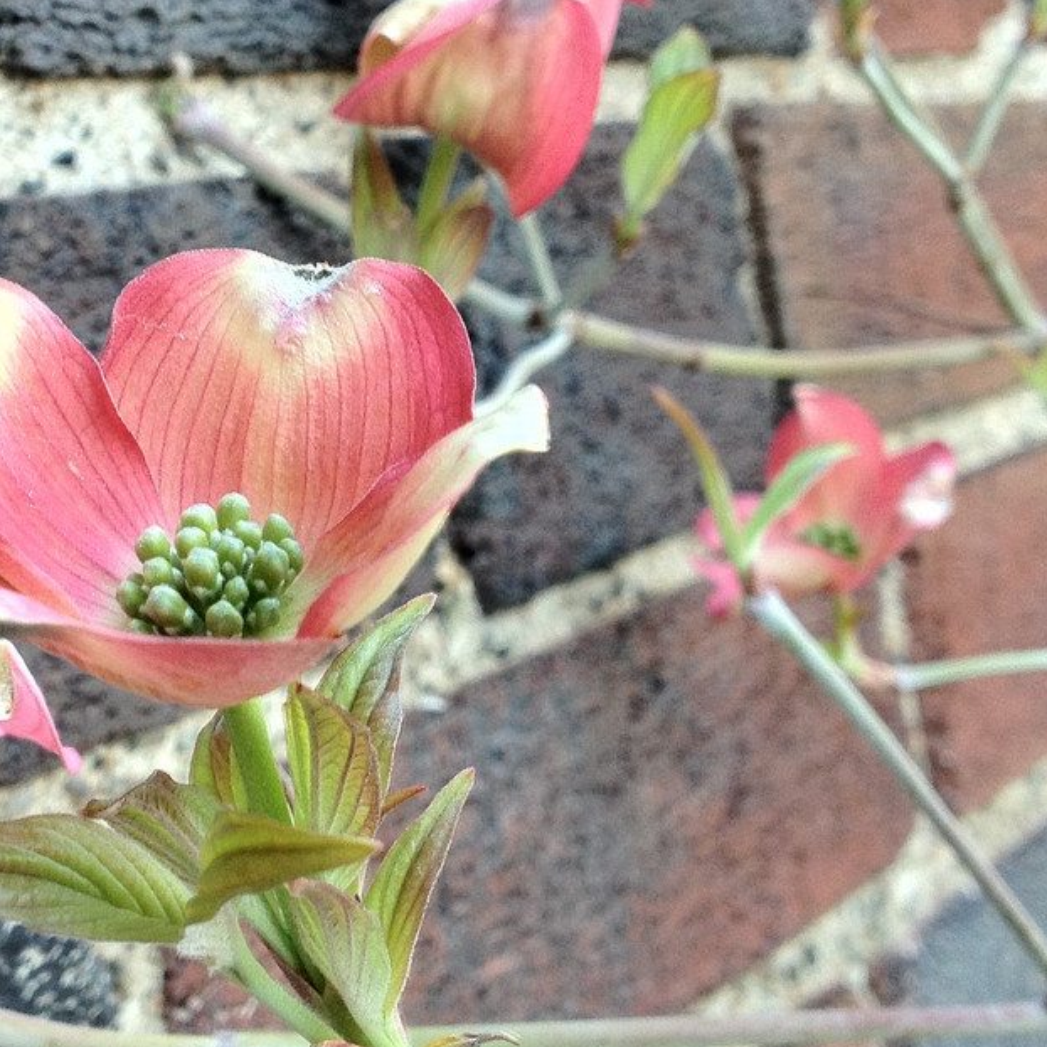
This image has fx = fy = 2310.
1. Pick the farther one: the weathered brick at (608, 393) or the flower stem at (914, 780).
I'd go with the weathered brick.
